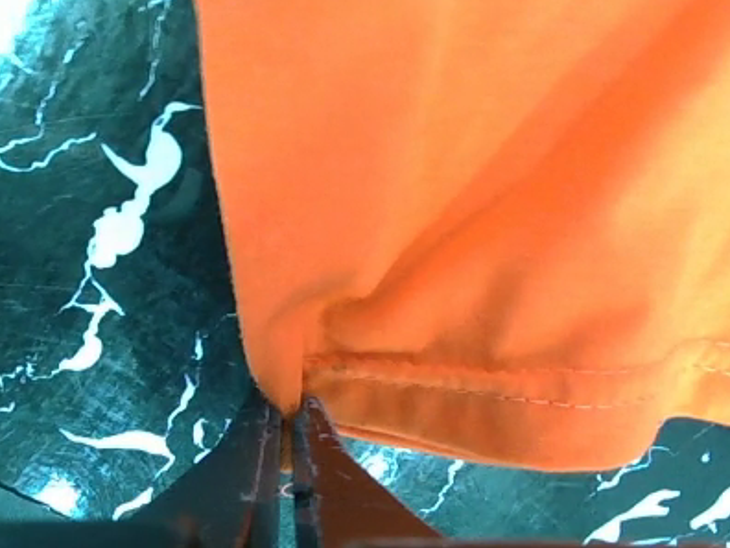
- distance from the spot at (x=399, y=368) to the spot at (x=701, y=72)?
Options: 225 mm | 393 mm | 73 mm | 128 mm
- 73 mm
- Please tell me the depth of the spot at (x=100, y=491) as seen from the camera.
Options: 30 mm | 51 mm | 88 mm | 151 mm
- 151 mm
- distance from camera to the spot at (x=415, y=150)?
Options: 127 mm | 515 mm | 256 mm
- 127 mm
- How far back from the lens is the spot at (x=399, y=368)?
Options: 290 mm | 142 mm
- 142 mm
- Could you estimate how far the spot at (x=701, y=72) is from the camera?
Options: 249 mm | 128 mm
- 128 mm
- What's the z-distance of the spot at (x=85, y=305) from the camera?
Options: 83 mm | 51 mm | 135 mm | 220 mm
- 135 mm
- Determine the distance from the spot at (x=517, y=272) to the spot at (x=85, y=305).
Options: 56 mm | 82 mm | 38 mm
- 82 mm
